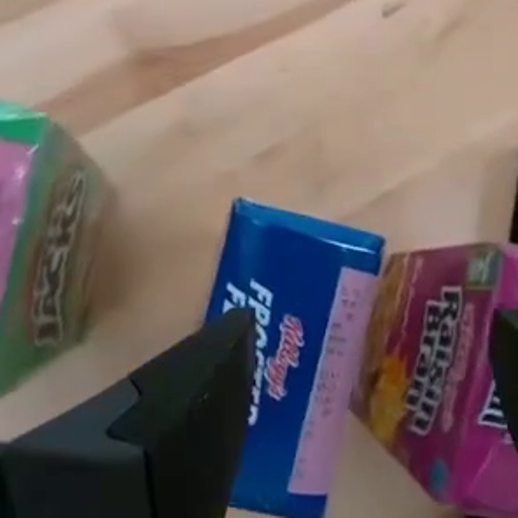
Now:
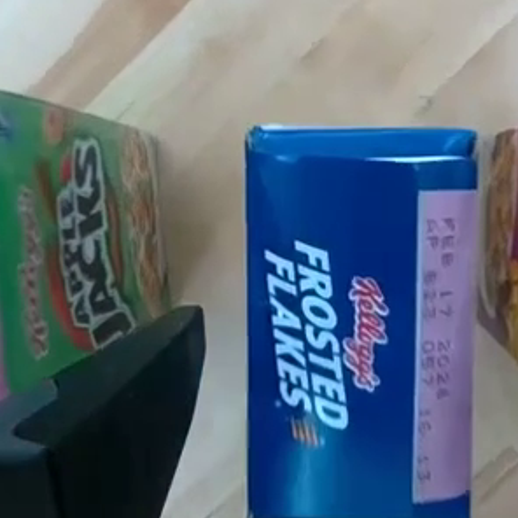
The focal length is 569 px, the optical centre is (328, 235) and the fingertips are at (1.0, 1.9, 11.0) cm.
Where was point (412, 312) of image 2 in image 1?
[319, 348]
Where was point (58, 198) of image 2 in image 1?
[54, 211]
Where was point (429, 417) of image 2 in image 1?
[313, 428]
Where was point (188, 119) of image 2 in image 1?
[144, 180]
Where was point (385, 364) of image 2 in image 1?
[292, 382]
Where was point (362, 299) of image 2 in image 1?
[287, 331]
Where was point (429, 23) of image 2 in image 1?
[358, 158]
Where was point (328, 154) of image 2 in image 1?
[288, 227]
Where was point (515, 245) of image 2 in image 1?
[389, 342]
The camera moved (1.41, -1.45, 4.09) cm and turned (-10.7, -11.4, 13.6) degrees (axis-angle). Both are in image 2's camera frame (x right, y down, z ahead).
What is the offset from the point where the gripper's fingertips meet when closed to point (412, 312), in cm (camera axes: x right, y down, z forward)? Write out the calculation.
Same point in image 1: (319, 348)
Lens distortion: small
Corrected for the turn = (319, 348) rotated by (10.7, 11.4, -13.6) degrees = (446, 228)
Disparity in y = 228 - 312 = -84 px
Pixels from centre = 228 - 235 = -7 px
Depth = (focal length * move down - pixels from centre * move ahead) / disparity = (569 * (-1.45) - (-7) * 4.09) / (-84) = (-825.05 - (-28.63)) / (-84) = -796.42 / (-84) = 9.5 cm
Right of the camera = (x - centre x) * depth / focal length = (412 - 328) * 9.5 / 569 = 1.4 cm
Down from the camera = (y - centre y) * depth / focal length = (312 - 235) * 9.5 / 569 = 1.3 cm
From the fingertips = (right, down, depth) - fingertips = (1.4, 1.3, 9.5) - (1.0, 1.9, 11.0) = (0.4, -0.6, -1.5) cm
If I closed now, would that point be between the fingertips? maybe
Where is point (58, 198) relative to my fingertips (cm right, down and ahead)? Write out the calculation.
Same point in image 1: (54, 211)
Lens distortion: small
Corrected for the turn = (54, 211) rotated by (10.7, 11.4, -13.6) degrees = (169, 158)
Disparity in x = 169 - 58 = 111 px
Pixels from centre = 169 - 328 = -159 px
Depth = (focal length * move right - pixels from centre * move ahead) / disparity = (569 * 1.41 - (-159) * 4.09) / 111 = (802.29 - (-650.31)) / 111 = 1452.6 / 111 = 13.1 cm
Right of the camera = (x - centre x) * depth / focal length = (58 - 328) * 13.1 / 569 = -6.2 cm
Down from the camera = (y - centre y) * depth / focal length = (198 - 235) * 13.1 / 569 = -0.9 cm
From the fingertips = (right, down, depth) - fingertips = (-6.2, -0.9, 13.1) - (1.0, 1.9, 11.0) = (-7.2, -2.8, 2.1) cm
If I closed now, would that point be between the fingertips? no
